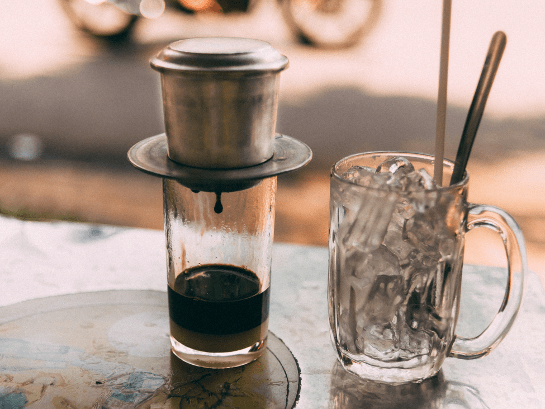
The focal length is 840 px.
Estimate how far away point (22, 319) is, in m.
0.52
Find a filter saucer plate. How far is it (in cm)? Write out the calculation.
Pixel: (218, 179)
Endpoints: (132, 164), (310, 159)
Span in pixels = sqrt((310 - 132)**2 + (164 - 159)**2) = 178 px
Physical span ~ 9.4 cm
Distance from the camera = focal length * physical span / span in pixels = 840 * 9.4 / 178 = 44.4 cm
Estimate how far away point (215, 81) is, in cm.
41.6
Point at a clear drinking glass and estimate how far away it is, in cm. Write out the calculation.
Pixel: (408, 271)
Endpoints: (402, 152), (413, 380)
Span in pixels = sqrt((413 - 402)**2 + (380 - 152)**2) = 228 px
Physical span ~ 12.4 cm
Distance from the camera = focal length * physical span / span in pixels = 840 * 12.4 / 228 = 45.7 cm
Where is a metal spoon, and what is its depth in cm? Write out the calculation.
Pixel: (478, 104)
Endpoints: (454, 183), (502, 31)
Span in pixels = sqrt((502 - 454)**2 + (183 - 31)**2) = 159 px
Physical span ~ 8.3 cm
Distance from the camera = focal length * physical span / span in pixels = 840 * 8.3 / 159 = 43.8 cm
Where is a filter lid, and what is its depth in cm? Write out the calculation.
Pixel: (219, 56)
Endpoints: (152, 58), (286, 57)
Span in pixels = sqrt((286 - 152)**2 + (58 - 57)**2) = 134 px
Physical span ~ 6.8 cm
Distance from the camera = focal length * physical span / span in pixels = 840 * 6.8 / 134 = 42.6 cm
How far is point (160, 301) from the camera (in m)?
0.55
